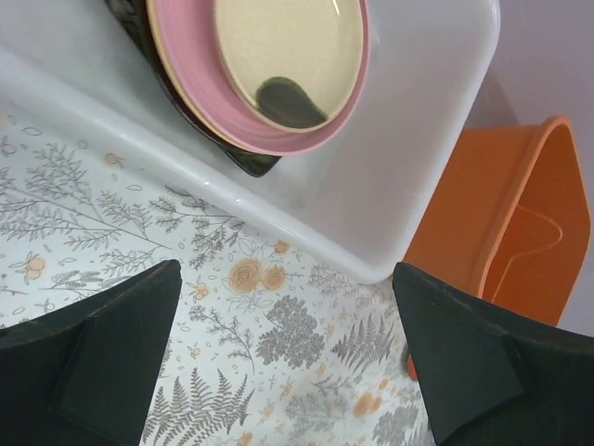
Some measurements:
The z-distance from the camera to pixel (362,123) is seventeen inches.
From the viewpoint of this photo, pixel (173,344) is fourteen inches away.
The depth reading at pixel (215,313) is fifteen inches.
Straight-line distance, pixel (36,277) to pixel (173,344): five inches.
